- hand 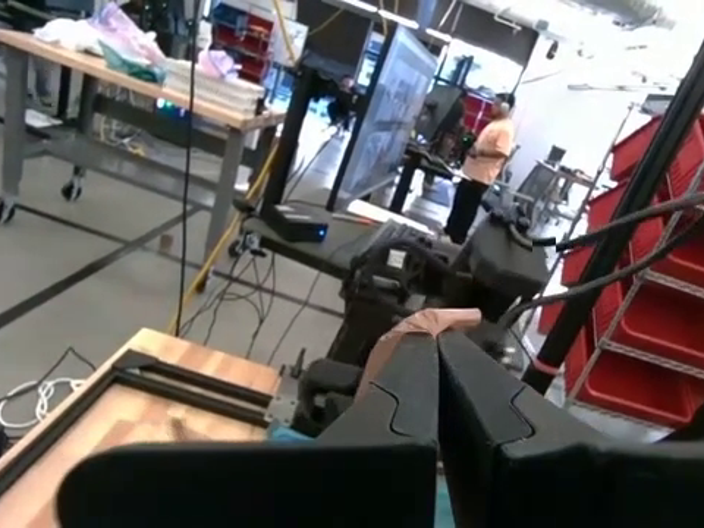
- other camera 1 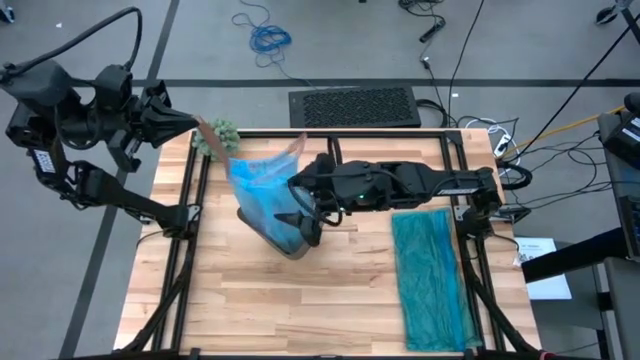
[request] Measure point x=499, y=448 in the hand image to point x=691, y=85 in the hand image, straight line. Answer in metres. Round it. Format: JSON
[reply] {"value_m": 0.7}
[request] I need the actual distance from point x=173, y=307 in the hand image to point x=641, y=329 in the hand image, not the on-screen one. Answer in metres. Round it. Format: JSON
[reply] {"value_m": 2.3}
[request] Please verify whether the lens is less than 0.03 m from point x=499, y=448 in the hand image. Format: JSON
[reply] {"value": false}
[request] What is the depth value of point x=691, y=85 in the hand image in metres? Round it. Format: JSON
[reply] {"value_m": 0.6}
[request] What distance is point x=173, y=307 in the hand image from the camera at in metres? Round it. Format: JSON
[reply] {"value_m": 2.6}
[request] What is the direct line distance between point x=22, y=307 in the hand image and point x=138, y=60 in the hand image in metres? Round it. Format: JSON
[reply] {"value_m": 1.3}
